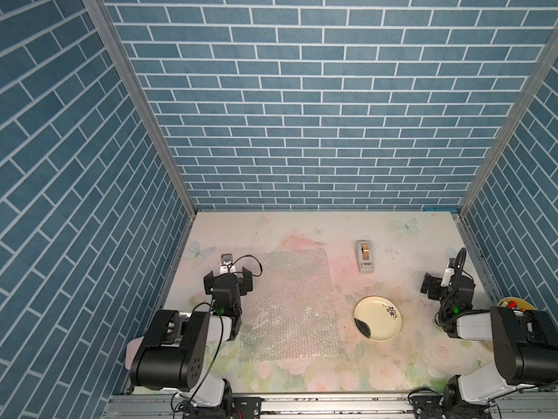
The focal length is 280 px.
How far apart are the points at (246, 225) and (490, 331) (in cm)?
93.1
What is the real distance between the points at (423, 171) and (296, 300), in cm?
69.7
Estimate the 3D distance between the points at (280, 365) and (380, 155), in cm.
79.5
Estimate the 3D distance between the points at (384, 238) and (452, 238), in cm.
27.5
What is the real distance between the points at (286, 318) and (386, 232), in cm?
54.4
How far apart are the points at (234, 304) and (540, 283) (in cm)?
88.8
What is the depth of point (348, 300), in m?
0.96
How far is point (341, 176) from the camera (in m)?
1.13
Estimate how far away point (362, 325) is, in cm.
90.0
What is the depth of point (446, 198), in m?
1.24
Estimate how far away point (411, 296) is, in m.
0.98
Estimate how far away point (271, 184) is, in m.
1.17
